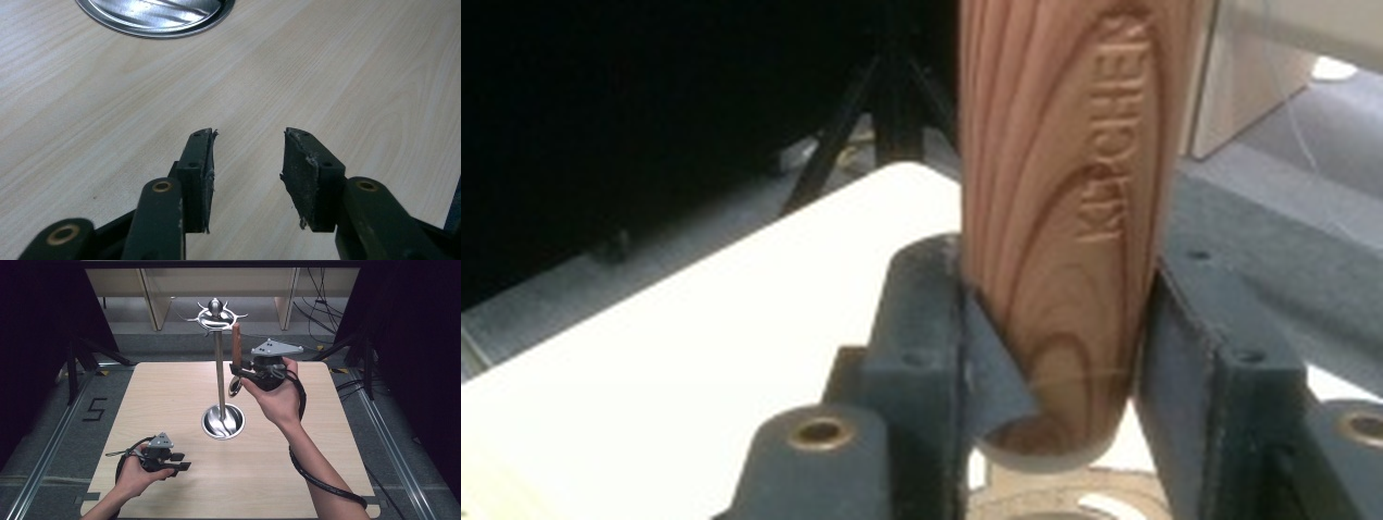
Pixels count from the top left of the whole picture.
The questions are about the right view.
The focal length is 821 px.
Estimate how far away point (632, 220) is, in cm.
145.9
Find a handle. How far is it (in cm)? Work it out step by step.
Pixel: (1083, 76)
Edge pixels: (960, 120), (1182, 125)
Apparent size = sqrt((1182 - 960)**2 + (125 - 120)**2) = 222 px
Real size ~ 2.3 cm
Depth = focal length * real size / apparent size = 821 * 2.3 / 222 = 8.5 cm
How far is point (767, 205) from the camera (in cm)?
176.0
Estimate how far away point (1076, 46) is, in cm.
8.0
